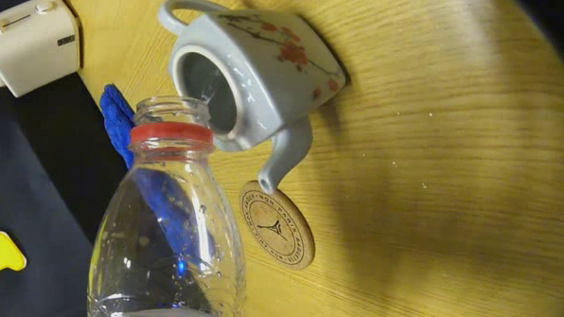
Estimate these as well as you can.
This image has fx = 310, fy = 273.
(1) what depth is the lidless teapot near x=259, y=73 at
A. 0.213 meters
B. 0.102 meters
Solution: B.
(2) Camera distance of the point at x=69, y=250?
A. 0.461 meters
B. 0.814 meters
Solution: A.
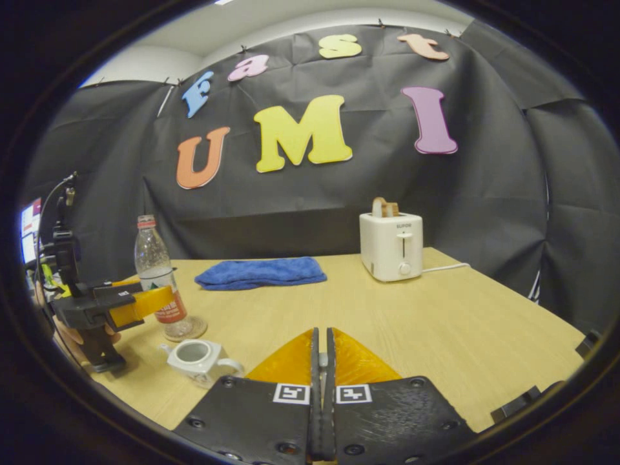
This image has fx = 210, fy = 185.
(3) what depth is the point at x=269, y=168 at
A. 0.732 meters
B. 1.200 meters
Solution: A.
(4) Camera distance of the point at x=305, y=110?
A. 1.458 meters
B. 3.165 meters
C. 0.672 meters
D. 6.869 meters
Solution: C.
